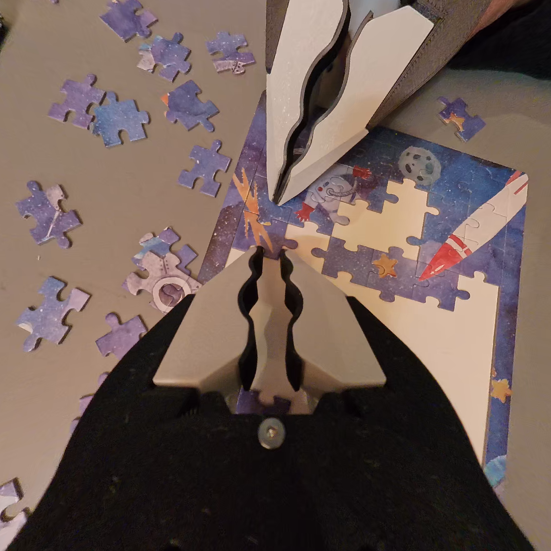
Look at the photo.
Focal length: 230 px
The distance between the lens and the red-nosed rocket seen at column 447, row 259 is 6.5 inches.
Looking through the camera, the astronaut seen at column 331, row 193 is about 6.5 inches away.
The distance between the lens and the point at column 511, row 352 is 6.2 inches.
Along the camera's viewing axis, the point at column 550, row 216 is 7.0 inches out.
